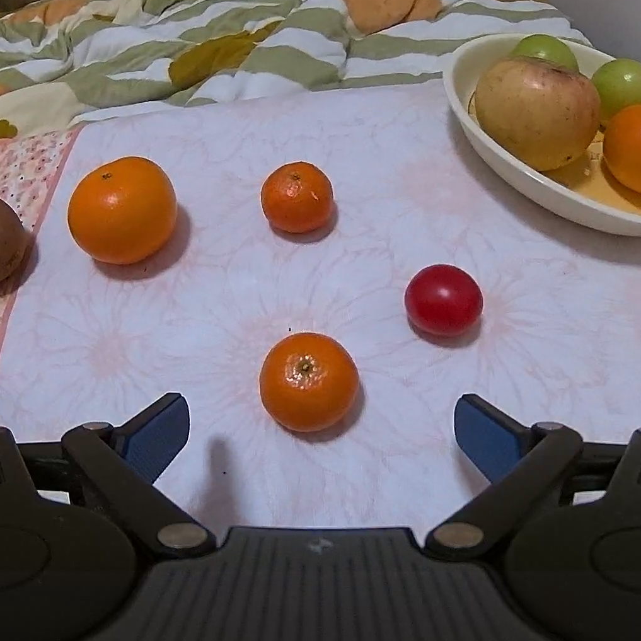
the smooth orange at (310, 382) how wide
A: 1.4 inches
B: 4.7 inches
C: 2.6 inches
A
